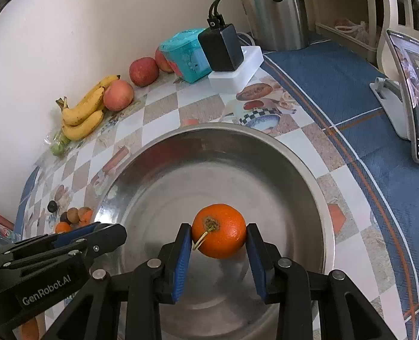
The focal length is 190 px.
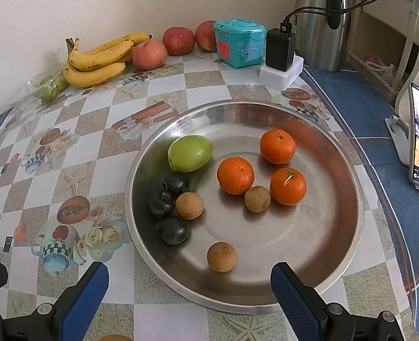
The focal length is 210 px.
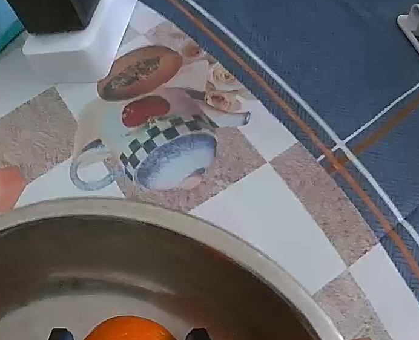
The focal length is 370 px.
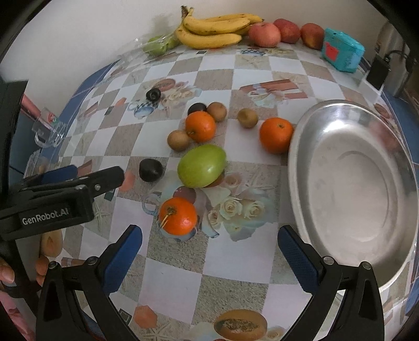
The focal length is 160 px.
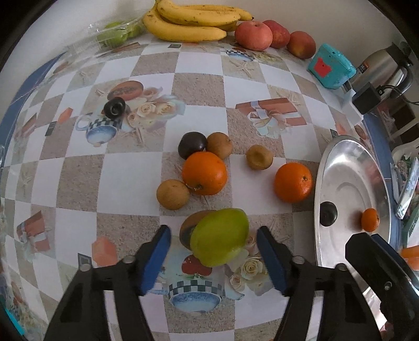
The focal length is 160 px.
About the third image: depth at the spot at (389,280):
14.9cm
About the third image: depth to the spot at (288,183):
17.4cm
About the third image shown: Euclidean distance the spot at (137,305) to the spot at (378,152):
14.2cm
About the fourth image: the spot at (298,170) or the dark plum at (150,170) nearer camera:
the spot at (298,170)
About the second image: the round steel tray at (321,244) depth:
17.7cm
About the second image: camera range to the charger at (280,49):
28.7cm
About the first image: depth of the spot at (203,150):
19.5cm
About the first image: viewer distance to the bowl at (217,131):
17.9cm
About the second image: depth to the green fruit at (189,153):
21.9cm
